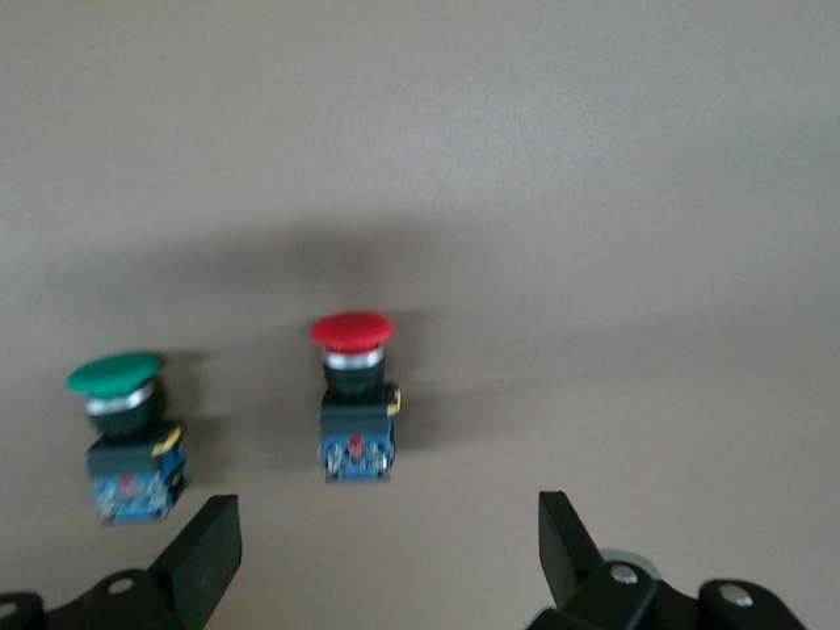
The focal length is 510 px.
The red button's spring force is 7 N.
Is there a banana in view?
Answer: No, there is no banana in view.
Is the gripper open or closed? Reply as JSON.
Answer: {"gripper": "open"}
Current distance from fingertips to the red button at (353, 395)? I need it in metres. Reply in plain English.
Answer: The gap is 0.086 m.
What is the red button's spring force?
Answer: The red button's spring force is 7 N.
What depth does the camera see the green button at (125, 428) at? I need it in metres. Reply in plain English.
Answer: The green button at (125, 428) sits about 0.242 m away.
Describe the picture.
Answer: A green push button and a red push button, each with a blue base, lie on a plain grey surface in front of two black gripper fingers.
